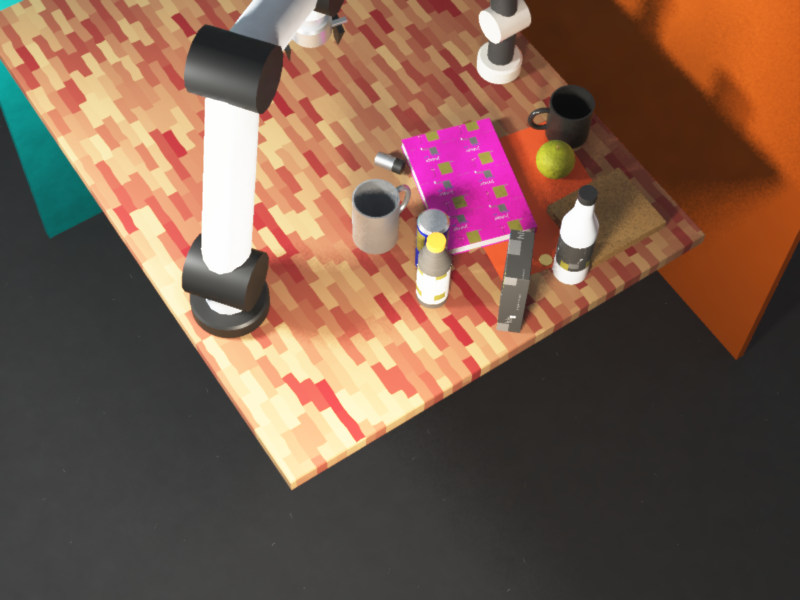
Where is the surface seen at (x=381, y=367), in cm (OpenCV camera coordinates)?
(-3.0, 11.1, 232.9)

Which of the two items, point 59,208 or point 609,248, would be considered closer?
point 609,248

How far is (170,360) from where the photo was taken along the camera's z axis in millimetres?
3173

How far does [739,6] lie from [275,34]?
3.131ft

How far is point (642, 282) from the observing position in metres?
3.30

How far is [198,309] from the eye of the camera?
2336 mm

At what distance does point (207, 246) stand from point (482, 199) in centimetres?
52.1

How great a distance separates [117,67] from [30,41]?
178 mm

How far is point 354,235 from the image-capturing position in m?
2.43

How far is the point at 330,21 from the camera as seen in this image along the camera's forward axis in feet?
7.46

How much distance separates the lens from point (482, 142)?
2.54 m

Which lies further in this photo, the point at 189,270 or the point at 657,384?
the point at 657,384

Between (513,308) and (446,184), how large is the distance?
30.5cm

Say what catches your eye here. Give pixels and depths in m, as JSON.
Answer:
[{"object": "bottle", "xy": [433, 272], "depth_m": 2.285}, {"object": "book", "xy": [469, 184], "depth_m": 2.489}]

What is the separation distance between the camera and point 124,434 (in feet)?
10.11

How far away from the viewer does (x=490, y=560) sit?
9.692 feet

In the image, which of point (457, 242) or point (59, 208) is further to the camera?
point (59, 208)

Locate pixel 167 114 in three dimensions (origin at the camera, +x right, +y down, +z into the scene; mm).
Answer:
(-422, -336, 2578)
